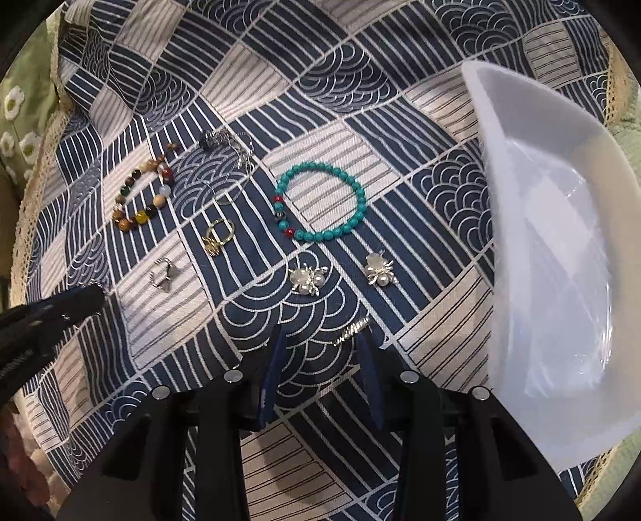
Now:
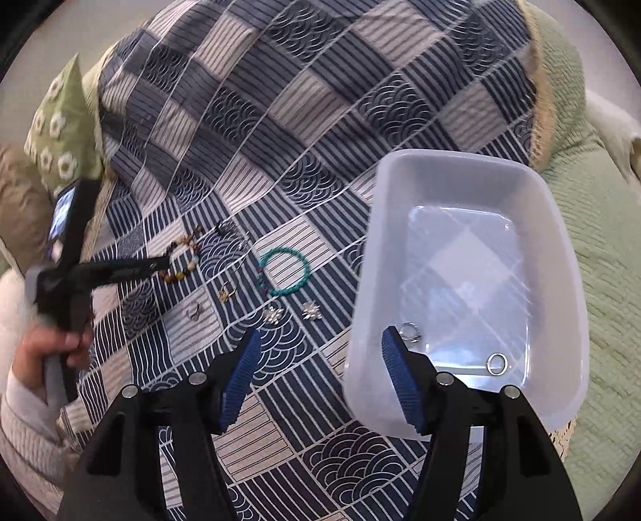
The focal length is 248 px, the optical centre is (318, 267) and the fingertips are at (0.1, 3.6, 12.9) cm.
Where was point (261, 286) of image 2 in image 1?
[280, 226]
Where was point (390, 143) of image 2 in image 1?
[464, 50]
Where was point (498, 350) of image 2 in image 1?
[588, 328]
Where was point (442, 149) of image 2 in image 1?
[524, 76]
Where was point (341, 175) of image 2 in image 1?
[393, 77]
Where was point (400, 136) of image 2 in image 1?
[477, 45]
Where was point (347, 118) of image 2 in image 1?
[410, 7]
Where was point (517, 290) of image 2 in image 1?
[597, 256]
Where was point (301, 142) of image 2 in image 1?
[341, 27]
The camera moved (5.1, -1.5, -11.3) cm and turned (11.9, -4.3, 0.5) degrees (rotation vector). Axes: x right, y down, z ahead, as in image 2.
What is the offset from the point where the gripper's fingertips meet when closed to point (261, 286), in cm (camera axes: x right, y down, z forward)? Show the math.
Same point in image 1: (280, 226)
Lens distortion: small
Corrected for the turn = (280, 226) rotated by (-11.9, 4.3, -0.5) degrees = (299, 278)
Disparity in x = 299 - 261 = 38 px
Pixels from centre = 299 - 318 = -19 px
Depth = (focal length × move right - pixels from centre × move ahead) / disparity = (248 × 5.1 - (-19) × (-11.3)) / 38 = (1264.8 - 214.7) / 38 = 1050.1 / 38 = 27.6 cm
Right of the camera ≈ -6.5 cm
Down from the camera ≈ 2.2 cm
From the fingertips = (right, down, depth) - fingertips = (-6.5, 2.2, 27.6) - (0.1, 3.6, 12.9) = (-6.6, -1.4, 14.7) cm
Would the fingertips close on that exact spot? no
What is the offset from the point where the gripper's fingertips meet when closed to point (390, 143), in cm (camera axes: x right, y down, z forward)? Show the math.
Same point in image 1: (464, 50)
Lens distortion: too large to triangulate
Depth by eye ≈ 26.2 cm
Right of the camera ≈ 8.7 cm
Down from the camera ≈ -14.9 cm
From the fingertips = (right, down, depth) - fingertips = (8.7, -14.9, 26.2) - (0.1, 3.6, 12.9) = (8.6, -18.5, 13.3) cm
Would the fingertips close on that exact spot? no
